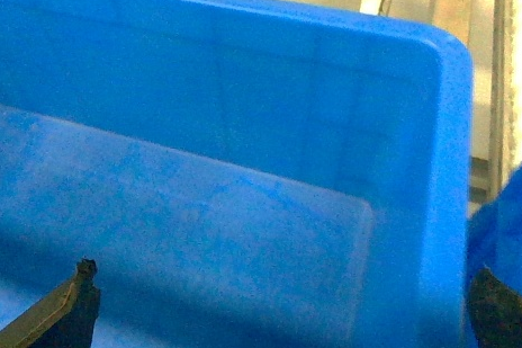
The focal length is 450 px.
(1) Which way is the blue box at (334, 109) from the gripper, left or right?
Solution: right
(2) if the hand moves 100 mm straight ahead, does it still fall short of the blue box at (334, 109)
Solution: yes
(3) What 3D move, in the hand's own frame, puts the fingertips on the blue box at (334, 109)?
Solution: right: 47 mm, down: 32 mm, forward: 198 mm
